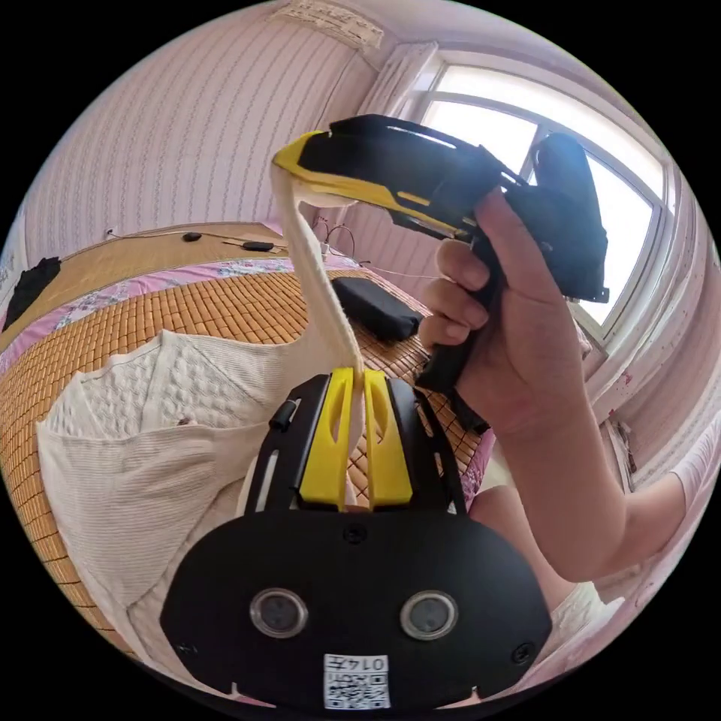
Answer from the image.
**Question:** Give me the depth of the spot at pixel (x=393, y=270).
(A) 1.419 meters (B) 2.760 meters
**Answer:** A

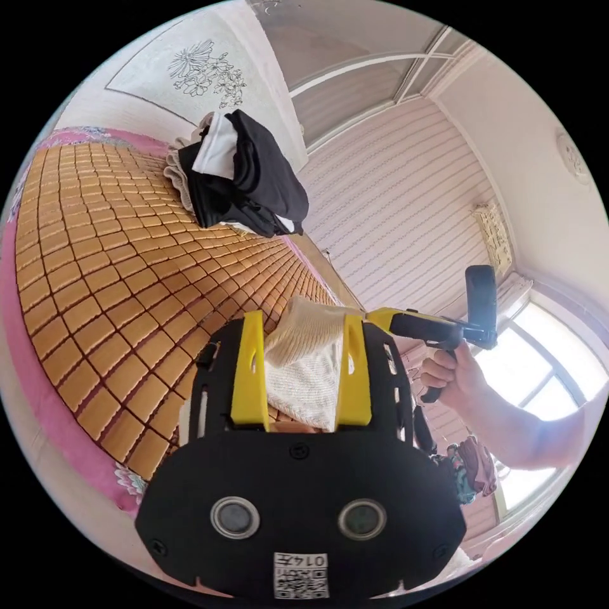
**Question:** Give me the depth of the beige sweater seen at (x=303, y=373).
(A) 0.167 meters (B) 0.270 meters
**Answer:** B

